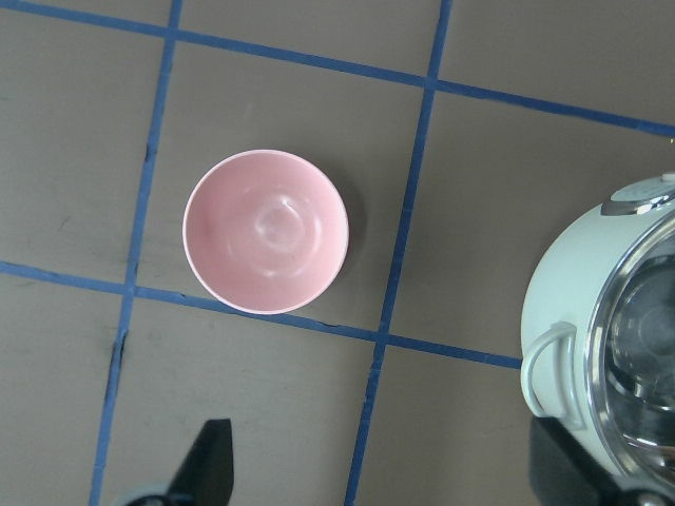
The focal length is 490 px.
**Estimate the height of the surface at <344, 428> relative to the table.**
0 inches.

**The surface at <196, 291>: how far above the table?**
0 inches.

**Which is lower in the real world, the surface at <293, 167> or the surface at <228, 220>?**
The surface at <228, 220>.

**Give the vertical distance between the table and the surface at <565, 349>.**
5 inches.

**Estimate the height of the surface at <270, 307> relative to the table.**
2 inches.

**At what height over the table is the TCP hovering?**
12 inches.

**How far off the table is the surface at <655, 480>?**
5 inches.

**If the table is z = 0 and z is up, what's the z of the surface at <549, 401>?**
4 inches.

